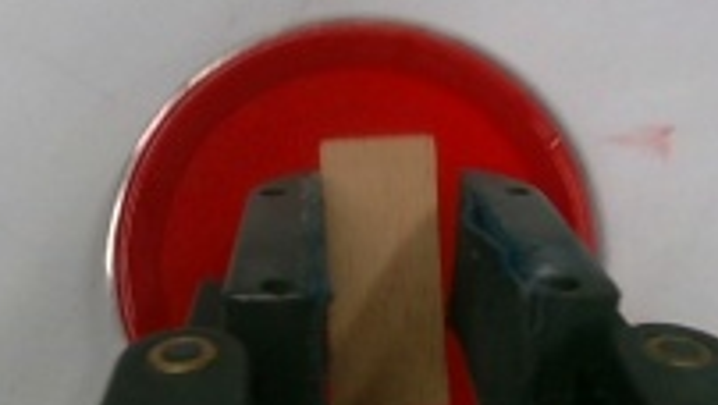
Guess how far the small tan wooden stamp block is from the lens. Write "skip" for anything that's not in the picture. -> approx. 94 mm
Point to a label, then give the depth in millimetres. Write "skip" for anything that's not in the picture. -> skip
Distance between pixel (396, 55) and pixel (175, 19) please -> approx. 44 mm
